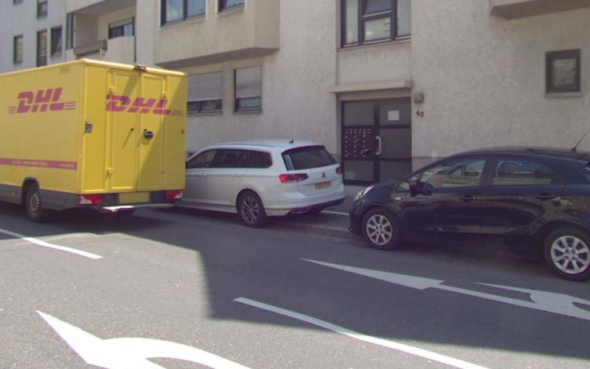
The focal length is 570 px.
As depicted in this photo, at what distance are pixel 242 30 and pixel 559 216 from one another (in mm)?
10534

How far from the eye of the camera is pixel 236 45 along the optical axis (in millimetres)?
15421

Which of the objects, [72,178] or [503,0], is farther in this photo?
[503,0]

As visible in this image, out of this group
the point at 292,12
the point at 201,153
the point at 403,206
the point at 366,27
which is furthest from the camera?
the point at 292,12

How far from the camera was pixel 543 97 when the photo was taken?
10467mm

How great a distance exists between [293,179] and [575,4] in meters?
5.69

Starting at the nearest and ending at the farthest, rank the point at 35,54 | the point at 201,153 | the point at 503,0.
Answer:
the point at 503,0
the point at 201,153
the point at 35,54

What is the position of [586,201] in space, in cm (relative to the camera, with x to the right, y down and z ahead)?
(324, 18, 646)

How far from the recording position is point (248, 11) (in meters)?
15.0

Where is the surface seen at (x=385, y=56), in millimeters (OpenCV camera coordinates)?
(2067, -2853, 12920)

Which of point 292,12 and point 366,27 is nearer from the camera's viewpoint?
point 366,27

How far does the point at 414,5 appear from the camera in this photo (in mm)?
12155

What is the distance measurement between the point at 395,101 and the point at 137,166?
20.0ft

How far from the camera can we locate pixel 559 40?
34.6 feet

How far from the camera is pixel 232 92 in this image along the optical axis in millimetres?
16577

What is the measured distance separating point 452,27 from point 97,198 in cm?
761

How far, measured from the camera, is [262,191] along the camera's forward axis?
10030mm

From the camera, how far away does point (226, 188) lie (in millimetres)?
10696

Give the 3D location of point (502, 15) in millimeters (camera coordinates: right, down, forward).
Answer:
(3967, -3119, 10709)

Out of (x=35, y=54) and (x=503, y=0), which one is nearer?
(x=503, y=0)

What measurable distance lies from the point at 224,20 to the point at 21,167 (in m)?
7.45

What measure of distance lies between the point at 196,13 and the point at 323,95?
5641 millimetres

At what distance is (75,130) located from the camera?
8.98 metres
